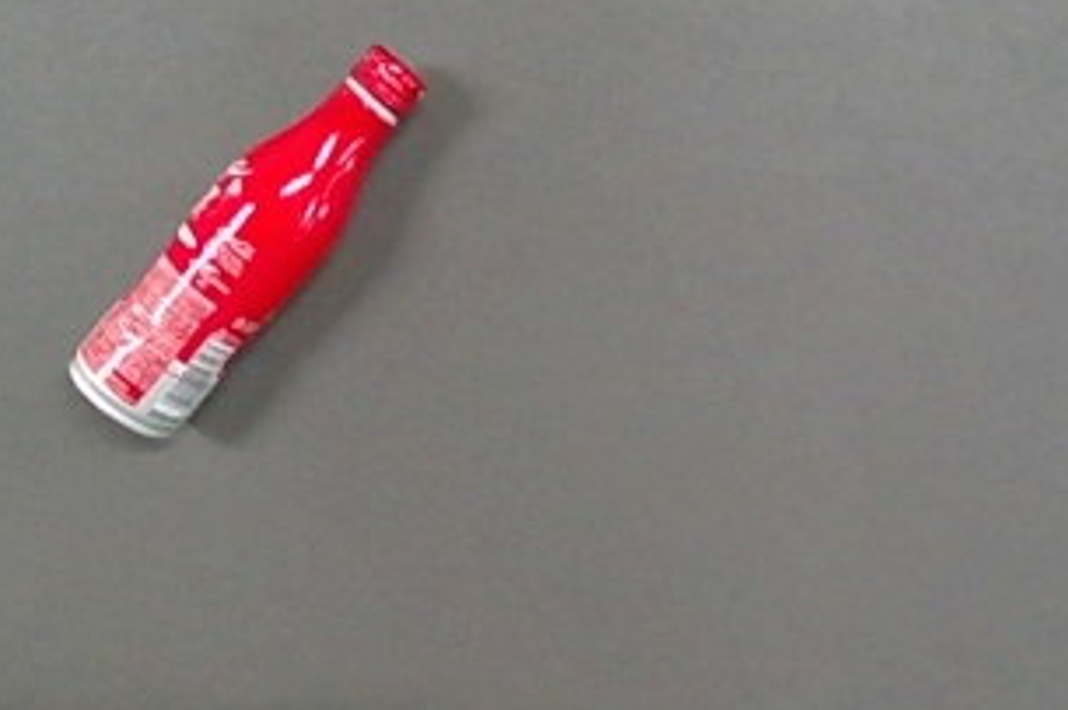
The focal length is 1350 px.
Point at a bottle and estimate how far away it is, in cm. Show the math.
Position in the image: (264, 225)
Endpoints: (104, 412), (405, 66)
Size in the image = √((405 − 104)² + (412 − 66)²) = 459 px
Actual size ≈ 18.8 cm
Depth = focal length × actual size / size in the image = 1350 × 18.8 / 459 = 55.3 cm
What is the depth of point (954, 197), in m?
0.584
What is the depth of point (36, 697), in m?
0.617
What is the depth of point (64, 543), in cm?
60.8
